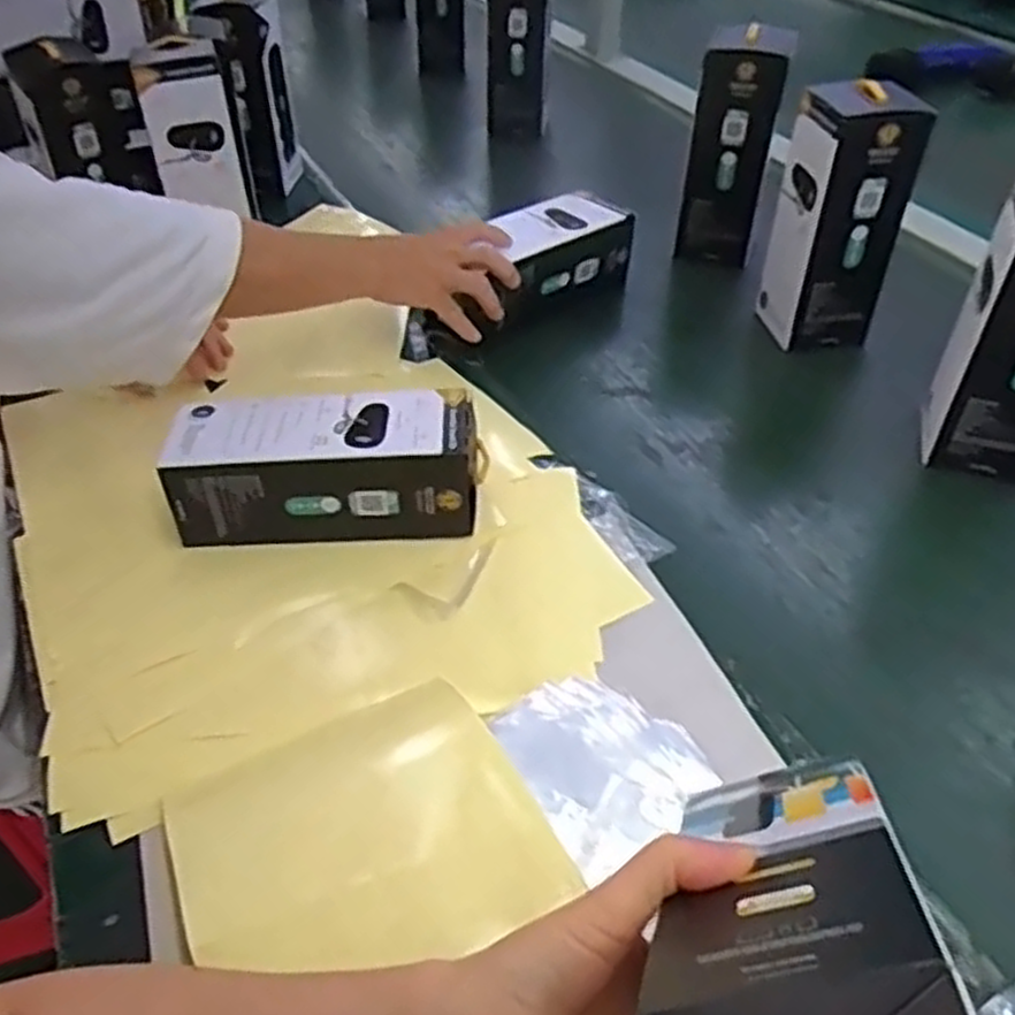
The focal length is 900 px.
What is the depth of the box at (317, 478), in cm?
61.4
